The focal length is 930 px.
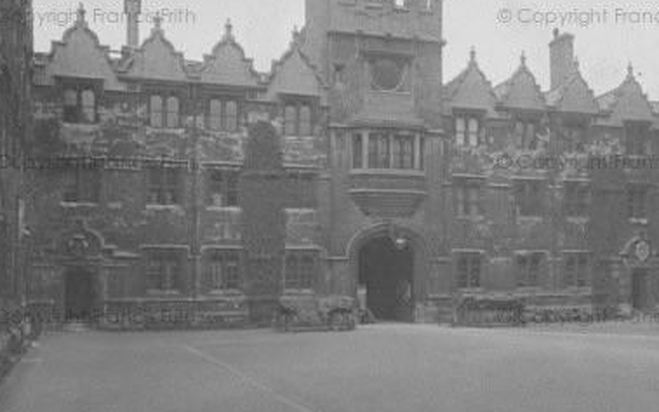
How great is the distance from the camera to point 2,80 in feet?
64.4

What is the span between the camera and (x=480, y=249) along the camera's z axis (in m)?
35.7

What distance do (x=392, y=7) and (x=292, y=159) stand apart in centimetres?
695

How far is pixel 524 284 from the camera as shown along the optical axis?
119 ft

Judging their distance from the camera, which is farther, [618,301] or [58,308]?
[618,301]

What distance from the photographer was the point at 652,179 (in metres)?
38.6

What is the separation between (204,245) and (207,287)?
56.7 inches

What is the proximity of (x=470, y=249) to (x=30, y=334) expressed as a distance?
1647 cm

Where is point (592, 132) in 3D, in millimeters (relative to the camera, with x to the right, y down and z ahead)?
(10824, -3002, 37942)

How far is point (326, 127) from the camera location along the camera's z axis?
1339 inches

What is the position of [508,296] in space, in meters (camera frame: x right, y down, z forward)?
(6.91, 3.48, 35.91)

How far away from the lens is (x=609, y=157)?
37.9m

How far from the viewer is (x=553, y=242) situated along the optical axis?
36.8 meters

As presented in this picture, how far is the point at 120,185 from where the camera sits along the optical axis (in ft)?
104

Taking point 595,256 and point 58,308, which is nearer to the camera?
point 58,308

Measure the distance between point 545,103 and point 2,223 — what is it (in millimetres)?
23771

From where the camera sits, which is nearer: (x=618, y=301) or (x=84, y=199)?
(x=84, y=199)

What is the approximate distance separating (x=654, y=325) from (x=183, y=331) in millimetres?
15848

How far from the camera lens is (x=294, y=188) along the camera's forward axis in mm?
33580

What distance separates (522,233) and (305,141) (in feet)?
31.2

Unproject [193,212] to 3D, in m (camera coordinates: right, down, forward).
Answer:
(-4.65, 0.23, 32.41)
